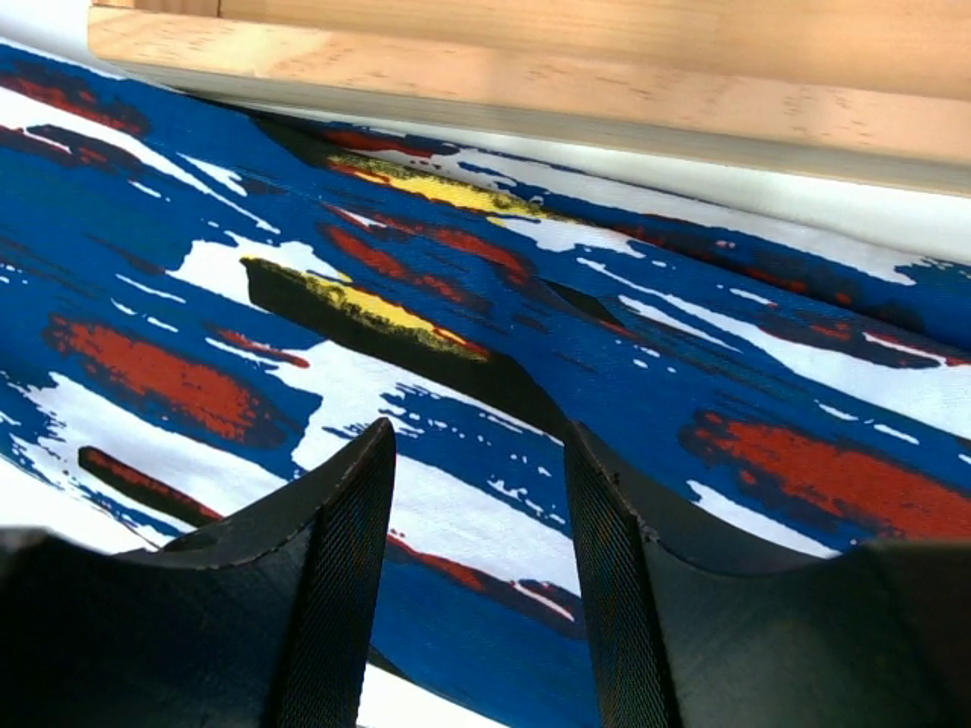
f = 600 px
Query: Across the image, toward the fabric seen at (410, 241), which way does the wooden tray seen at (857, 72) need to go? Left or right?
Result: left
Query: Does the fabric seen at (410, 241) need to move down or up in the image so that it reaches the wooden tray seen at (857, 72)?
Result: up
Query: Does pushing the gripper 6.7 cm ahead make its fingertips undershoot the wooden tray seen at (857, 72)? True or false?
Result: true
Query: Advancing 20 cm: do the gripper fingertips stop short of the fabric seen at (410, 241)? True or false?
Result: false
